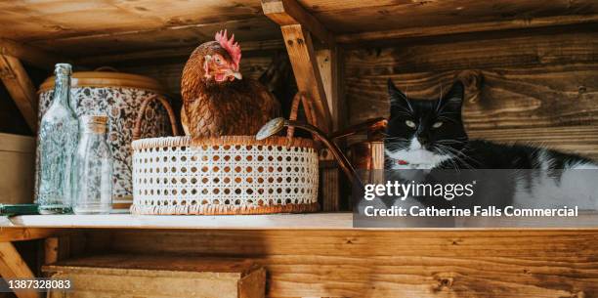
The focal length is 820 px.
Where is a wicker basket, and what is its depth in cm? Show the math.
Position in the image: (223, 173)
Opposite edges: (133, 173), (317, 175)
Size in pixels = √((317 - 133)² + (175 - 173)²) = 184 px
Real size ≈ 26.9 cm
Depth = focal length · real size / size in pixels = 820 · 26.9 / 184 = 119.9 cm
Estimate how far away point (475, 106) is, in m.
1.38
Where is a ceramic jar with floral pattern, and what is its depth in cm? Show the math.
Position in the image: (119, 114)
Opposite edges: (93, 71), (132, 201)
Size in pixels = √((132 - 93)² + (201 - 71)²) = 136 px
Real size ≈ 22.8 cm
Depth = focal length · real size / size in pixels = 820 · 22.8 / 136 = 137.5 cm
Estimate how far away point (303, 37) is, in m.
1.23
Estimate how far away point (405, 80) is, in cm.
141.5
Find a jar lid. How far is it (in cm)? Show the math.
Position in the image: (107, 81)
Opposite edges: (45, 80), (163, 87)
Size in pixels = √((163 - 45)² + (87 - 80)²) = 118 px
Real size ≈ 20.0 cm
Depth = focal length · real size / size in pixels = 820 · 20.0 / 118 = 139.0 cm
